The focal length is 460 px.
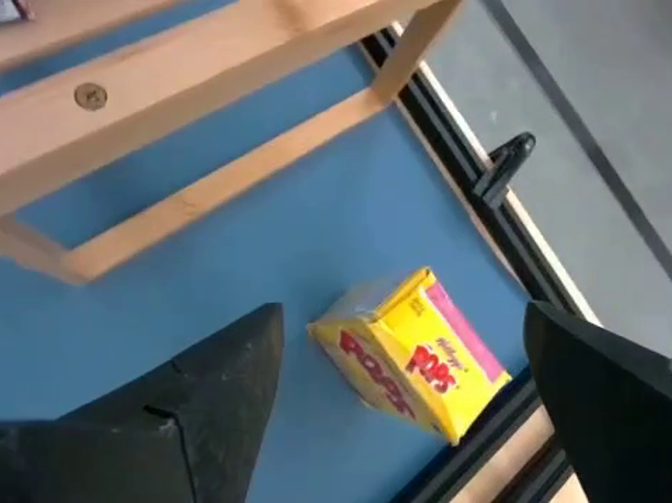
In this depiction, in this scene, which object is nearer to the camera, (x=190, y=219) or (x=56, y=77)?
(x=56, y=77)

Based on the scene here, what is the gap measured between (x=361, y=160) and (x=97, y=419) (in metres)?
0.31

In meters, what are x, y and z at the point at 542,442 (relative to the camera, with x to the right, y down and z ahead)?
(0.159, 0.147, 0.340)

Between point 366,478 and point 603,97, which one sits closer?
point 366,478

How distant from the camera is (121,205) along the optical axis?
0.30 metres

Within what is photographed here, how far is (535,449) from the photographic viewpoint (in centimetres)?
33.8

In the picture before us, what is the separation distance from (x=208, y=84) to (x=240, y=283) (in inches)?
6.74

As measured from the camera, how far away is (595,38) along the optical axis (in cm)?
162.6

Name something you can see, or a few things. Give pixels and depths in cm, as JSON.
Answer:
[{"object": "small yellow cereal box", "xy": [408, 360], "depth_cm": 20.0}]

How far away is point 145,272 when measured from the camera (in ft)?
0.98

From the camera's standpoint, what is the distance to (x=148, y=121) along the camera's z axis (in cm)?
15.9

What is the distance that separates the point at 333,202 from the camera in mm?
338

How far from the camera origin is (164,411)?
6.2cm

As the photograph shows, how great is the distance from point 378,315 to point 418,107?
216 millimetres

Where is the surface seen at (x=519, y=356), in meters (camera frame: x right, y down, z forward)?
(0.146, 0.083, 0.351)

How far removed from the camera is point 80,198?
297 mm

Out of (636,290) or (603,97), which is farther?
(603,97)

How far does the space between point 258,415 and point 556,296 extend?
32.2 centimetres
